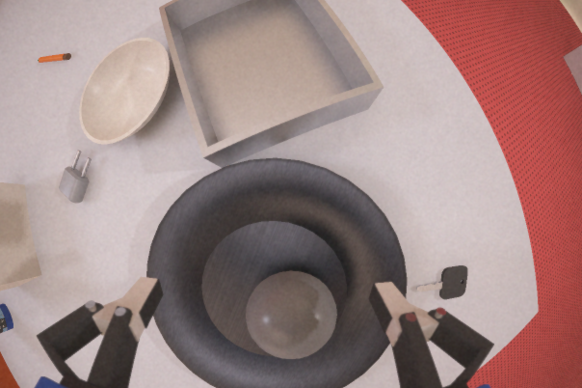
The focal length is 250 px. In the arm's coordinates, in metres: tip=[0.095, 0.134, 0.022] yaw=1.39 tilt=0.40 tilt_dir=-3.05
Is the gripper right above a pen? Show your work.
Pen: pixel (55, 58)
Where the gripper would land: (277, 262)
Gap right in the picture: about -0.293 m
Gap up in the picture: about 0.222 m
Picture right, in the arm's axes = (cos(yaw), sin(yaw)) = (cos(1.39), sin(1.39)) = (0.180, 0.984)
Picture up, in the arm's axes = (-sin(yaw), cos(yaw)) = (-0.984, 0.180)
Move = gap right * picture right + gap up * picture up = -0.293 * (0.180, 0.984) + 0.222 * (-0.984, 0.180) = (-0.271, -0.248) m
Target = tip + move = (0.095, 0.134) + (-0.271, -0.248) = (-0.176, -0.114) m
Distance to move = sqrt((-0.271)^2 + (-0.248)^2) = 0.367 m
Lined up (within 0.02 m)? 0.367 >= 0.02, so no
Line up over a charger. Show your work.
Charger: pixel (74, 180)
Where the gripper would land: (277, 262)
Gap right in the picture: about -0.180 m
Gap up in the picture: about 0.057 m
Picture right, in the arm's axes = (cos(yaw), sin(yaw)) = (cos(1.39), sin(1.39)) = (0.180, 0.984)
Picture up, in the arm's axes = (-sin(yaw), cos(yaw)) = (-0.984, 0.180)
Move = gap right * picture right + gap up * picture up = -0.180 * (0.180, 0.984) + 0.057 * (-0.984, 0.180) = (-0.088, -0.167) m
Target = tip + move = (0.095, 0.134) + (-0.088, -0.167) = (0.007, -0.033) m
Distance to move = sqrt((-0.088)^2 + (-0.167)^2) = 0.189 m
Lined up before moving (within 0.02 m)? 0.189 >= 0.02, so no
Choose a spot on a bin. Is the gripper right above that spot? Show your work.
Bin: pixel (7, 237)
Where the gripper would land: (277, 262)
Gap right in the picture: about -0.296 m
Gap up in the picture: about -0.005 m, after correcting for the viewing angle (in raw pixels, the point is above the landing spot)
Picture right, in the arm's axes = (cos(yaw), sin(yaw)) = (cos(1.39), sin(1.39)) = (0.180, 0.984)
Picture up, in the arm's axes = (-sin(yaw), cos(yaw)) = (-0.984, 0.180)
Move = gap right * picture right + gap up * picture up = -0.296 * (0.180, 0.984) + (-0.005) * (-0.984, 0.180) = (-0.048, -0.292) m
Target = tip + move = (0.095, 0.134) + (-0.048, -0.292) = (0.047, -0.158) m
Distance to move = sqrt((-0.048)^2 + (-0.292)^2) = 0.296 m
Lined up (within 0.02 m)? 0.296 >= 0.02, so no
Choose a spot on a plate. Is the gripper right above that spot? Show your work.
Plate: pixel (255, 243)
Where the gripper would land: (277, 262)
Gap right in the picture: about -0.015 m
Gap up in the picture: about 0.012 m
Picture right, in the arm's axes = (cos(yaw), sin(yaw)) = (cos(1.39), sin(1.39)) = (0.180, 0.984)
Picture up, in the arm's axes = (-sin(yaw), cos(yaw)) = (-0.984, 0.180)
Move = gap right * picture right + gap up * picture up = -0.015 * (0.180, 0.984) + 0.012 * (-0.984, 0.180) = (-0.015, -0.013) m
Target = tip + move = (0.095, 0.134) + (-0.015, -0.013) = (0.080, 0.121) m
Distance to move = sqrt((-0.015)^2 + (-0.013)^2) = 0.01985 m
Lined up (within 0.02 m)? 0.01985 < 0.02, so yes
